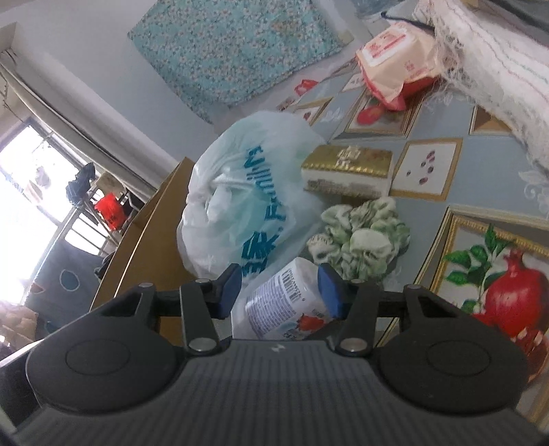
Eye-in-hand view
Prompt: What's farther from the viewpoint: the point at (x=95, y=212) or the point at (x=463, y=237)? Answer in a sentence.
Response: The more distant is the point at (x=95, y=212).

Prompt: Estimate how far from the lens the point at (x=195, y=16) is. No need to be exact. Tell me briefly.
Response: 1.4 metres, roughly.

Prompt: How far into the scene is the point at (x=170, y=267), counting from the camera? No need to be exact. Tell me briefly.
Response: Depth: 0.3 metres.

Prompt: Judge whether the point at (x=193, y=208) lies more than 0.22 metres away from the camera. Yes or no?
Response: yes

